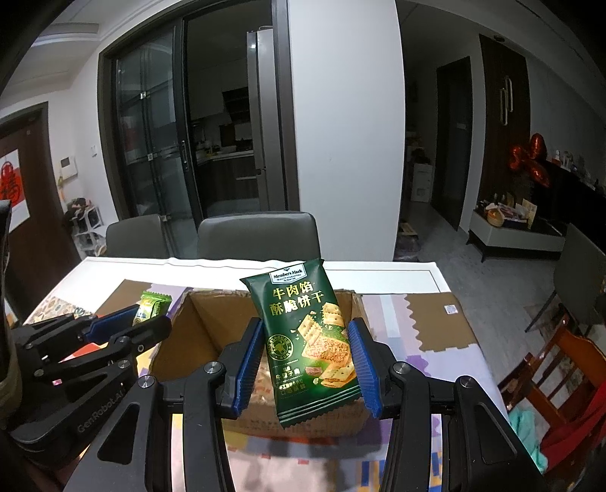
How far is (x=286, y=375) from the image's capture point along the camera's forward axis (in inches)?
4.00

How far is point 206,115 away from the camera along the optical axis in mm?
2862

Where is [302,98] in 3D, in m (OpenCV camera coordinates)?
(-0.022, -0.848, 1.007)

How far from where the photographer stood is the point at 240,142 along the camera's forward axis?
10.656 feet

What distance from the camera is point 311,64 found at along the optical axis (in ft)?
2.928

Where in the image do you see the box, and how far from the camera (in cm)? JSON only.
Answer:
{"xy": [189, 341], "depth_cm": 28.5}

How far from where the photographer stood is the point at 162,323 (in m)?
0.138

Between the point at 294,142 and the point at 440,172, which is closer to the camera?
the point at 294,142

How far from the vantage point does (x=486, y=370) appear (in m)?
0.291

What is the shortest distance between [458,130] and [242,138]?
3109 millimetres

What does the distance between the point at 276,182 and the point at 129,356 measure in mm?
1454

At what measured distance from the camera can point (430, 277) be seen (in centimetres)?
54.3

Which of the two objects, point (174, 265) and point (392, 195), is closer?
point (174, 265)

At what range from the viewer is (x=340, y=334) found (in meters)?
0.113

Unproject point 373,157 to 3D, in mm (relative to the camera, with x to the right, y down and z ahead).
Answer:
(362, -562, 1149)

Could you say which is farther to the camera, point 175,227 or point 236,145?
point 236,145

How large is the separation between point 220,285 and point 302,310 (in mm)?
492

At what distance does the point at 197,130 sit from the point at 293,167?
303.7 cm
